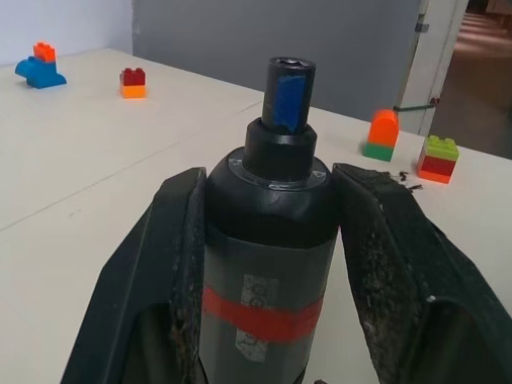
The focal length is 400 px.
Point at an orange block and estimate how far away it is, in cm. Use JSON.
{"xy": [384, 130], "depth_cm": 46.4}
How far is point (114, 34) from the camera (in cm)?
92.1
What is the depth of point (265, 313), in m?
0.097
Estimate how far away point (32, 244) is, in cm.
29.3
